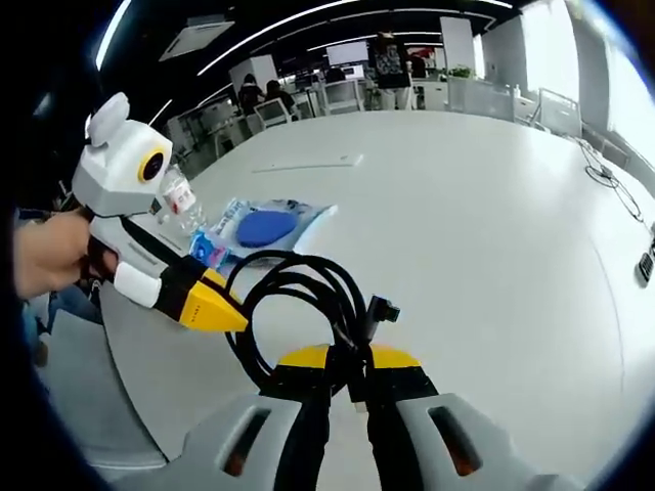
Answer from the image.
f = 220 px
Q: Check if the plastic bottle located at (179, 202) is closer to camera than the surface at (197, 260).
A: Nope.
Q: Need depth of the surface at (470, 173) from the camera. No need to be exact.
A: 13 inches.
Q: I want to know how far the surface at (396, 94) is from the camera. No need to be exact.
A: 80 inches.
